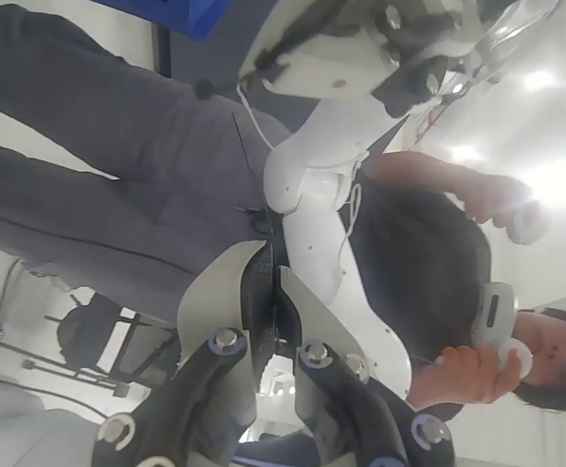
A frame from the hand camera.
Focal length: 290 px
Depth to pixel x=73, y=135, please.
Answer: 54.1 centimetres
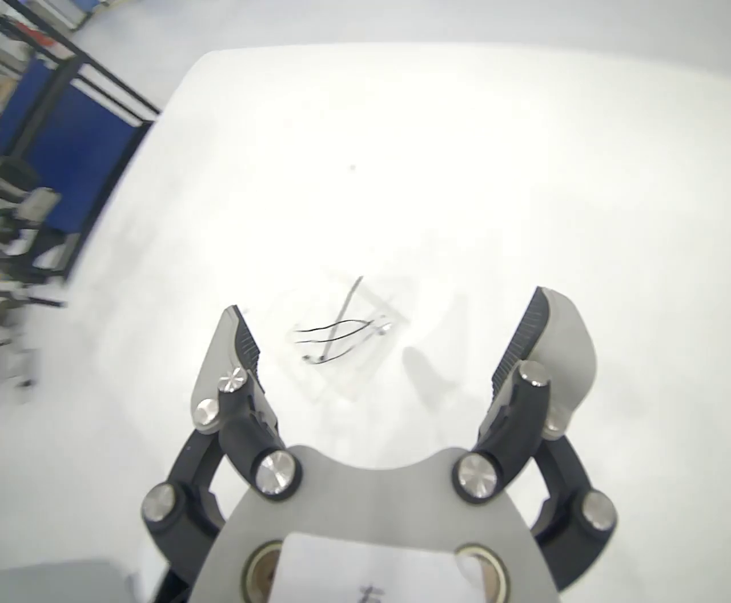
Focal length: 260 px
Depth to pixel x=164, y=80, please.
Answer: 178.9 centimetres
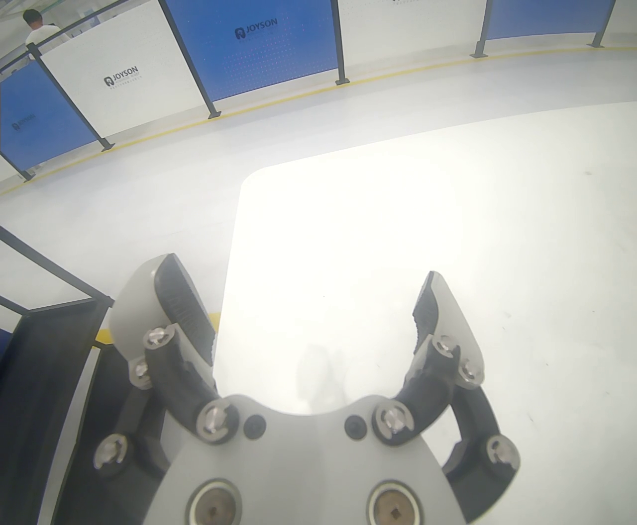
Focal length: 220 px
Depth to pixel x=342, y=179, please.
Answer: 40.4 centimetres
